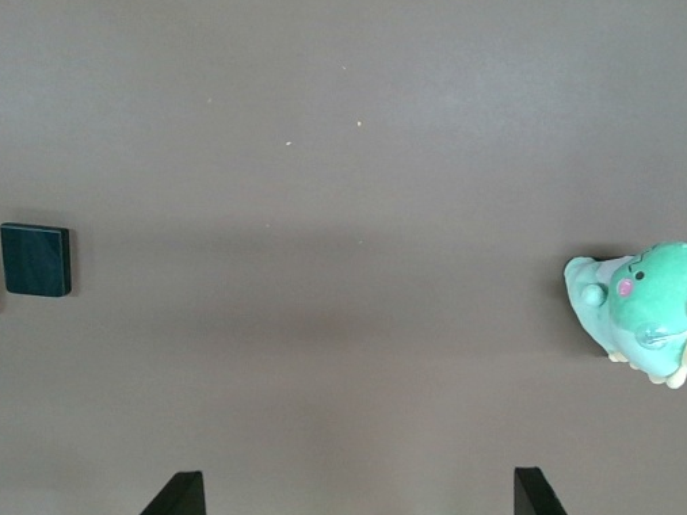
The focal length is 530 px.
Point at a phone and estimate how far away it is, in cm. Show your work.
Pixel: (37, 258)
Opposite edges: (35, 225), (35, 296)
Apparent size = 296 - 225 = 71 px
True size ≈ 8.6 cm
Depth = focal length · true size / apparent size = 530 · 8.6 / 71 = 64.2 cm
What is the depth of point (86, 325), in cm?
65.5
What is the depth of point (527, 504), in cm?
13.7
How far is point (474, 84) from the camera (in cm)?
57.0
